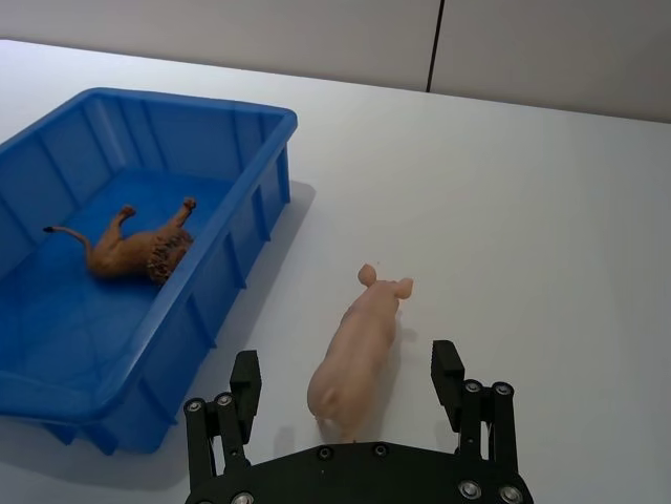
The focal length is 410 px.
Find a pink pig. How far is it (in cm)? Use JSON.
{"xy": [343, 382], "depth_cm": 18.8}
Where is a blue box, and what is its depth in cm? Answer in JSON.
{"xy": [101, 357], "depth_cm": 23.8}
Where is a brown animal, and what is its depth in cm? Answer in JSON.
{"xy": [152, 254], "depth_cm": 25.5}
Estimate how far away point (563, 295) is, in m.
0.274
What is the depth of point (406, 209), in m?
0.337
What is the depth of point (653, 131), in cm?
40.6
